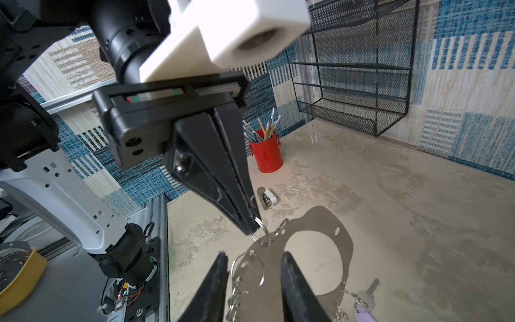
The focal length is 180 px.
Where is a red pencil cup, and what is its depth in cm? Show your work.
Position in the image: (265, 150)
Edge pixels: (263, 141), (274, 171)
Size in pixels = sqrt((274 - 263)**2 + (171 - 141)**2) = 32 px
True size ~ 10.8 cm
Depth = focal length * true size / size in pixels = 180 * 10.8 / 32 = 60.8 cm
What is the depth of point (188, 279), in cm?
41.5
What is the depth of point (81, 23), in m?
0.152
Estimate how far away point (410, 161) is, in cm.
47.1
